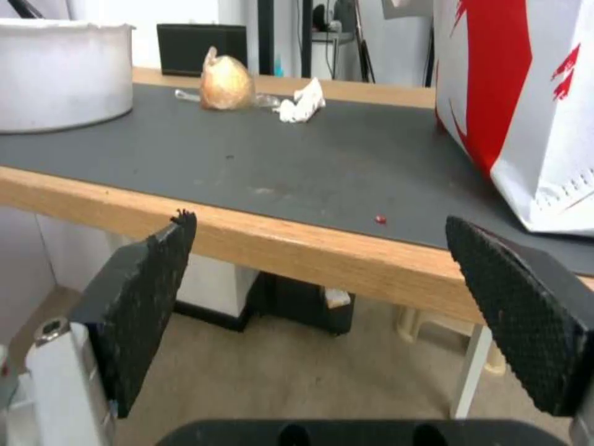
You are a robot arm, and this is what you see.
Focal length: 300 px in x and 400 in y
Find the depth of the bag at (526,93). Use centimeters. 19.9 cm
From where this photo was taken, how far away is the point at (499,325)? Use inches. 3.7 in
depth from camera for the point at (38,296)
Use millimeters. 1273 mm
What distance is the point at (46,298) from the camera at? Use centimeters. 132.0 cm
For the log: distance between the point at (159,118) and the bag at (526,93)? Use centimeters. 43.8 cm
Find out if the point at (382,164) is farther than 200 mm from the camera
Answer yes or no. yes
